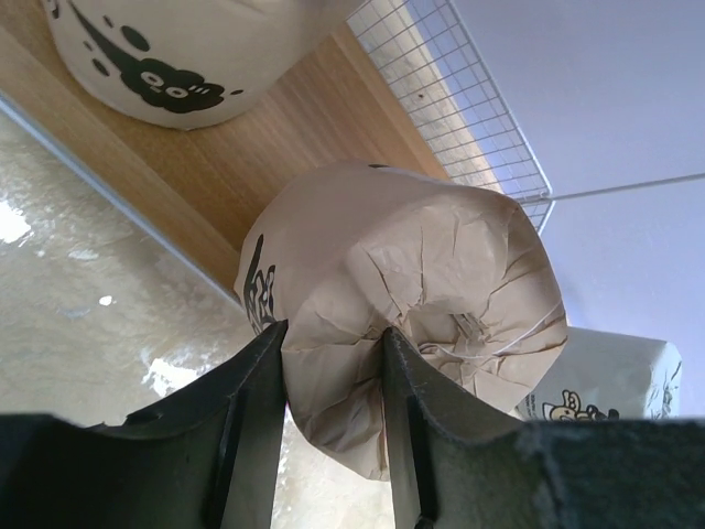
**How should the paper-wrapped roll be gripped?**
Grip it gently but firmly so the thin paper wrapping doesn't tear.

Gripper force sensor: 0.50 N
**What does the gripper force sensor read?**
The gripper force sensor reads 0.50 N.

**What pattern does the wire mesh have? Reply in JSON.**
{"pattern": "grid"}

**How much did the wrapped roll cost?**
I can't tell its price from the photo.

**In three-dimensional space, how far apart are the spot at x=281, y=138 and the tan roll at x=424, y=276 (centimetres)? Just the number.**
16.2

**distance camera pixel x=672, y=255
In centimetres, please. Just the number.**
38.2

